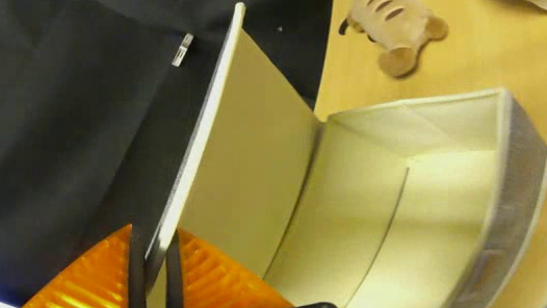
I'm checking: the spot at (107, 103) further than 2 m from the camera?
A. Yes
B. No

B

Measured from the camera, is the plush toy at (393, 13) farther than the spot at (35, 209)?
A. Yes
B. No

B

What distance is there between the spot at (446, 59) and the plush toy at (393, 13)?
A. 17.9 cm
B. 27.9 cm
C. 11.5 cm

C

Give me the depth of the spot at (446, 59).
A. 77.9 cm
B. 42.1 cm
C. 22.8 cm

B

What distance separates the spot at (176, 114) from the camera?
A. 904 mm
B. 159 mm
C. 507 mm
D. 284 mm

A

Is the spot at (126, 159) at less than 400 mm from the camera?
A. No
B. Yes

A

